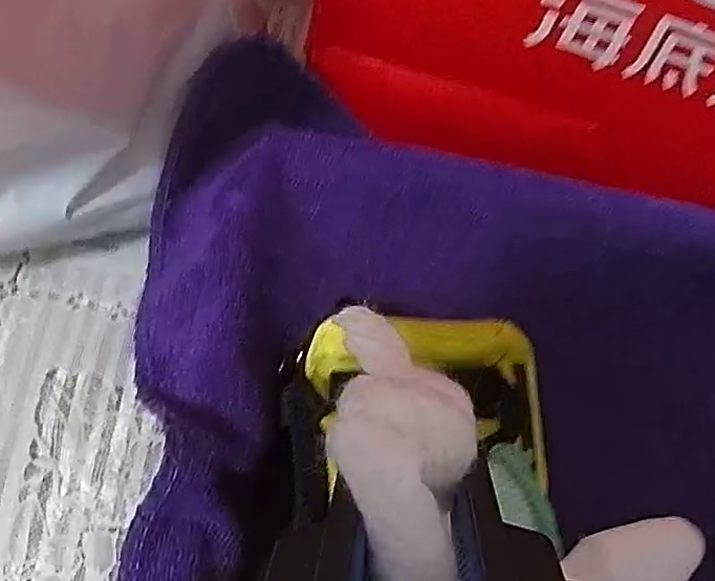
Could you estimate how far point (361,176) is from the camera in cm? 20.1
Which would the camera see as farther away: point (80,13) or point (391,120)? point (391,120)
For this image, is the camera closer to point (346,517) or not, when compared with point (649,328)? True or false? True
